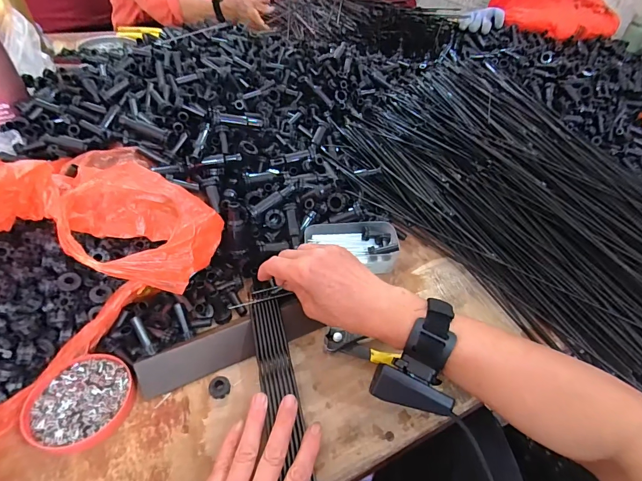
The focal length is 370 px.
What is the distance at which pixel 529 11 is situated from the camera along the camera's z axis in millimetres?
976

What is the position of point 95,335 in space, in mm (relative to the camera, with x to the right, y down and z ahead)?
(-211, 90, 370)

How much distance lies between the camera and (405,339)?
1.004 ft

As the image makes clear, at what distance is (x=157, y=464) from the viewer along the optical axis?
0.322 metres

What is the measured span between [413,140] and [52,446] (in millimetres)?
572

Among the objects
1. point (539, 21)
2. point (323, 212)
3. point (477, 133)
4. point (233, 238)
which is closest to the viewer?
point (233, 238)

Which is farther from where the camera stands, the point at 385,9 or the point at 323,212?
the point at 385,9

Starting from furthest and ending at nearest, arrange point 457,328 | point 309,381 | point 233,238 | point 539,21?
1. point 539,21
2. point 233,238
3. point 309,381
4. point 457,328

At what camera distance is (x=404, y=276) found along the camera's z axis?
47.5 cm

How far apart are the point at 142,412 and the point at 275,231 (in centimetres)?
23.2

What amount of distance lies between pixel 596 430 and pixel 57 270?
48.1 cm

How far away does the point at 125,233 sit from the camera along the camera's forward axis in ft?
1.260

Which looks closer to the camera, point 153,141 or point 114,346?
point 114,346

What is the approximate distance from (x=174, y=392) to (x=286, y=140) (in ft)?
1.237

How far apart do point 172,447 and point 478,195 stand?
467 mm

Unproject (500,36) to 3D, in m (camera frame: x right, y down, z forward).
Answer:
(0.461, -0.525, 0.904)

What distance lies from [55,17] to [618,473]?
6.301ft

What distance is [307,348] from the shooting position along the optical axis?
39.8 cm

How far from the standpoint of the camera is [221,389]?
0.361 meters

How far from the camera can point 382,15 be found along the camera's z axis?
86.5 cm

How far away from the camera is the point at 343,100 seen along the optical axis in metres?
0.681

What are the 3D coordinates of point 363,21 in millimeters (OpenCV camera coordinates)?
(102, -515, 860)

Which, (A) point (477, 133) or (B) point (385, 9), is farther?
(B) point (385, 9)
